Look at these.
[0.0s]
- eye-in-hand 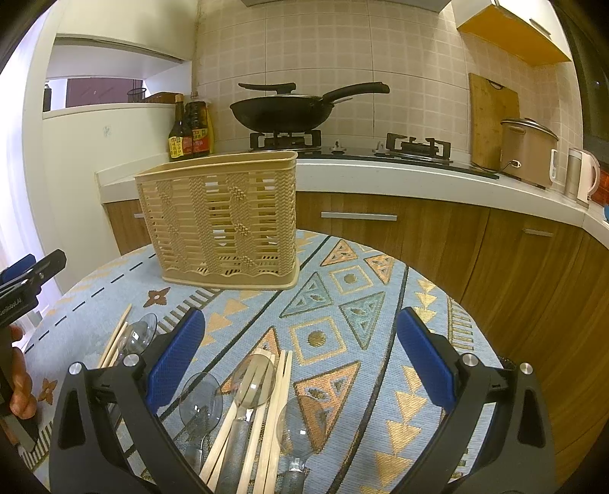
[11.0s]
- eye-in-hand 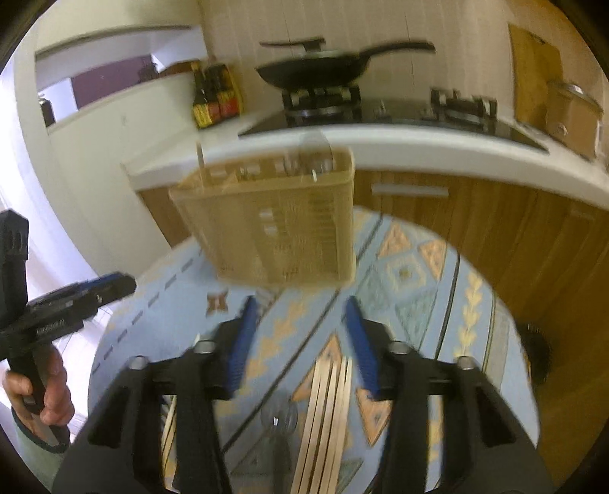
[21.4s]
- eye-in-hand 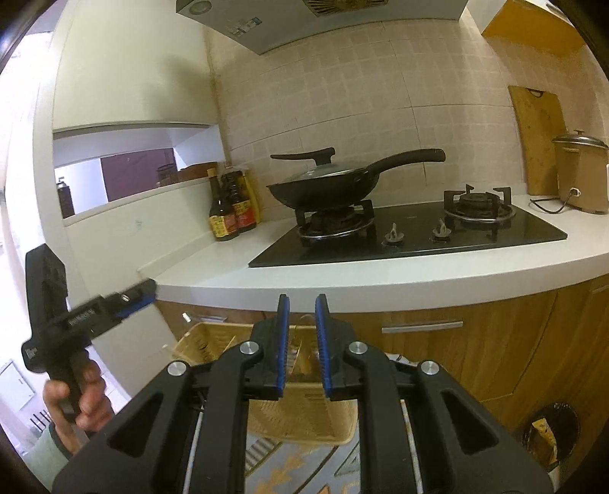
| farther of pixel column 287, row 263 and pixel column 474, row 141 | pixel column 474, row 141 |
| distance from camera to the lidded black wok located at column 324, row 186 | 20.1 inches |
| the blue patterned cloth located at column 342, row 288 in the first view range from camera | 10.6 inches |
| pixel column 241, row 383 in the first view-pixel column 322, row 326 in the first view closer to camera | pixel column 241, row 383 in the first view |
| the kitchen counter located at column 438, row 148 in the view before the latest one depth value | 11.9 inches |
